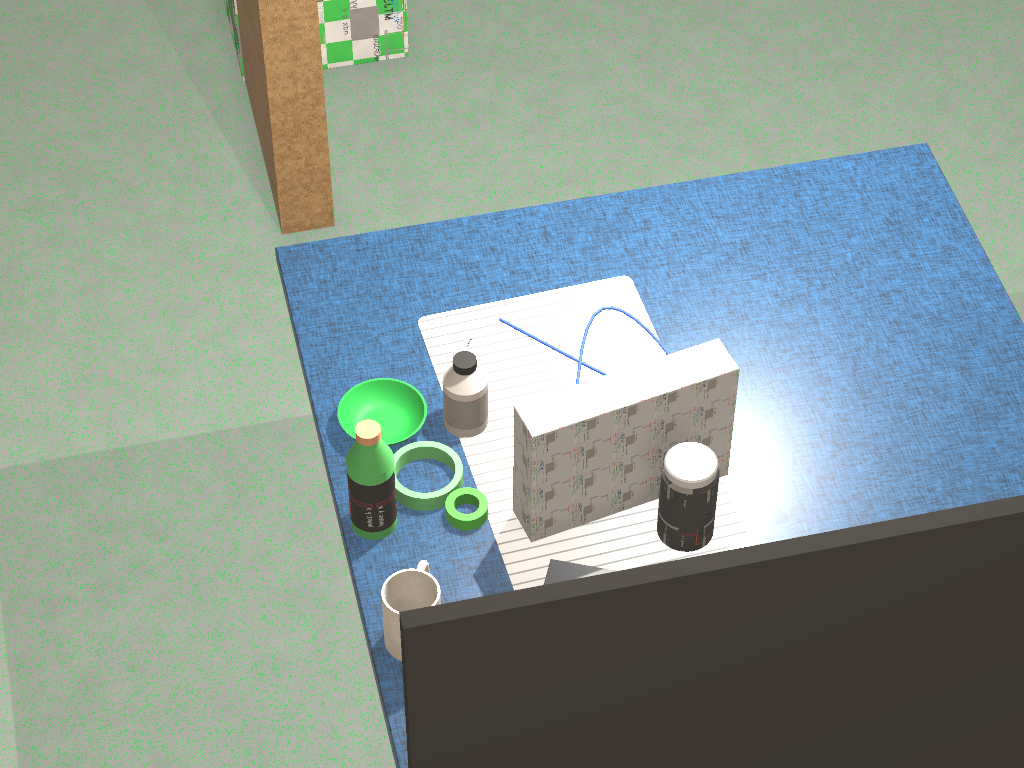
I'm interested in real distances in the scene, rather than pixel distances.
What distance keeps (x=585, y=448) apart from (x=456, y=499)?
0.204m

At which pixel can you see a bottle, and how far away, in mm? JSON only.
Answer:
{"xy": [371, 483], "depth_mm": 2725}

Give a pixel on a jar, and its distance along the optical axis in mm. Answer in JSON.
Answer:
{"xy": [688, 496], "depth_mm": 2706}

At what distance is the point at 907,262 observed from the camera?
10.272ft

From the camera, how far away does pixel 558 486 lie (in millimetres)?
2743

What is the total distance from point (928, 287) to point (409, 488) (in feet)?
2.550

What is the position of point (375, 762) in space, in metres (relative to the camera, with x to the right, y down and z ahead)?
(-0.216, 0.598, 3.616)

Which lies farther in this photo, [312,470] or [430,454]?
[312,470]

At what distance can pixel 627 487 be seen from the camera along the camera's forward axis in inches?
110.36

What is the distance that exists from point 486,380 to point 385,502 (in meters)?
0.220

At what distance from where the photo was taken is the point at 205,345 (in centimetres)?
422.3

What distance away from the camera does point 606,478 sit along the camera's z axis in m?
2.772

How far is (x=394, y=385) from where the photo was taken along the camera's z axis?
294.5cm

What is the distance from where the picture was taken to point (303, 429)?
4085mm

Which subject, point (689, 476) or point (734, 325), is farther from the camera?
point (734, 325)

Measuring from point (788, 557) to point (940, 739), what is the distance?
438 millimetres

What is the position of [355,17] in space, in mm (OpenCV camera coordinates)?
(-319, -747, 4668)

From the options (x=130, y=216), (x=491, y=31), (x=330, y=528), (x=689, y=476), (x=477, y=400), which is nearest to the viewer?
(x=689, y=476)

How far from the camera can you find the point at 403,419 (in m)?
2.932
